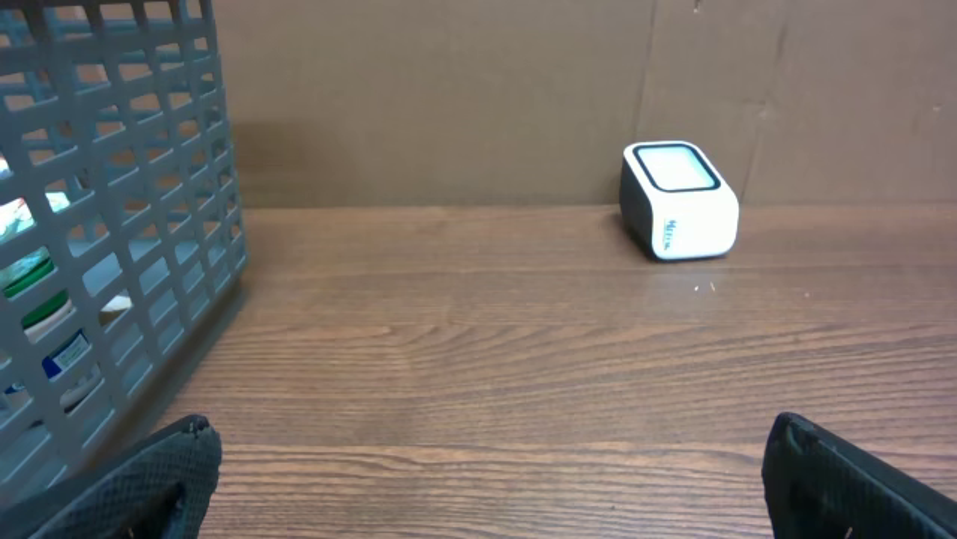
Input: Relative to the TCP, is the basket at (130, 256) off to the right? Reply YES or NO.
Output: NO
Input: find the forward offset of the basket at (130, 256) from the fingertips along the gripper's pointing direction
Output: 17.7 centimetres
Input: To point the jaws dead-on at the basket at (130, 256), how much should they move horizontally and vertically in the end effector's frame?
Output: left: 19.8 centimetres / down: 4.0 centimetres
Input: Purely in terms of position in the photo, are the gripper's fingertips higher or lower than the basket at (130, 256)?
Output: lower
